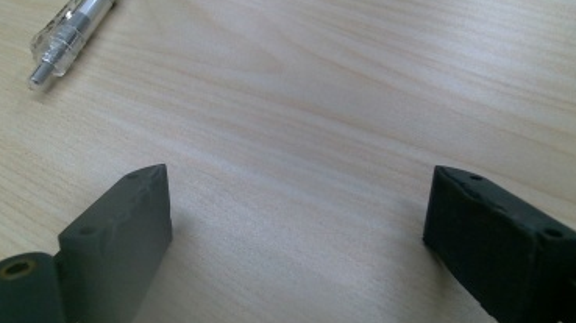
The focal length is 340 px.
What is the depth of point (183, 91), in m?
0.131
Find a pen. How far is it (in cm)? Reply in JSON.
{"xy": [58, 42], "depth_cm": 13.0}
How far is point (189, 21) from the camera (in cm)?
15.1
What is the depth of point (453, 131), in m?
0.121
